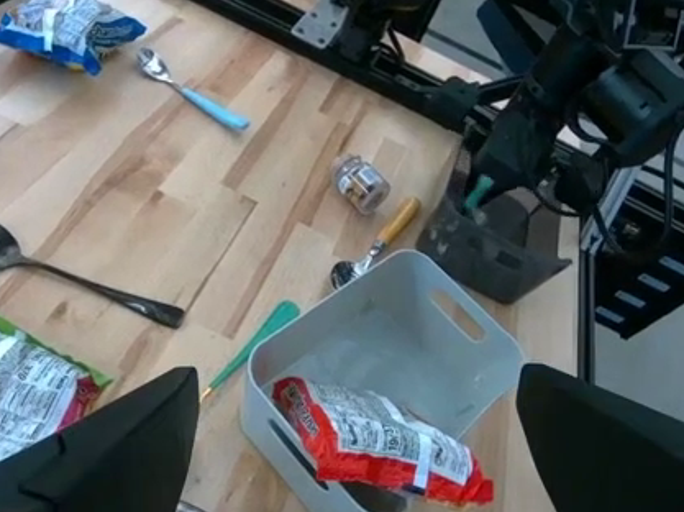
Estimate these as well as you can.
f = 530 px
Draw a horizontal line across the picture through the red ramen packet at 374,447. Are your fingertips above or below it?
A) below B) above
B
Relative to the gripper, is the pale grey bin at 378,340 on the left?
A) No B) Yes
A
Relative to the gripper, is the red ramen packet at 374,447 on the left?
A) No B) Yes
A
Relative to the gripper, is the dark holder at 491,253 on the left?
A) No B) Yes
A
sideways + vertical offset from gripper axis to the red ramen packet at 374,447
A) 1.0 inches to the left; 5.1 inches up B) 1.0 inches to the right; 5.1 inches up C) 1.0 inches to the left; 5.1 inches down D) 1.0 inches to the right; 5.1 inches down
D
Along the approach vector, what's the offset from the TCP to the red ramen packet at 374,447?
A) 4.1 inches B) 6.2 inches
B
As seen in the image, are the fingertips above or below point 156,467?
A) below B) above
B
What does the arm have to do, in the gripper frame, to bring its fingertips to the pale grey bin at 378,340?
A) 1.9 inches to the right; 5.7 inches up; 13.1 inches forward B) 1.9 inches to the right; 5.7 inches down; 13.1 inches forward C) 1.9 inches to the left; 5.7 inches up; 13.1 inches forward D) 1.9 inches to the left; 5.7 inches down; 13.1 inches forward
B
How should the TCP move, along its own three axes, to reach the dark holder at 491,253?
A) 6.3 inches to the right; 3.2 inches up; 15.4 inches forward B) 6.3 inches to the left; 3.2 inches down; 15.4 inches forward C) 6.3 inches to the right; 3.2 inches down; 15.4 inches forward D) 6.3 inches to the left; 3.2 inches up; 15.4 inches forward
C
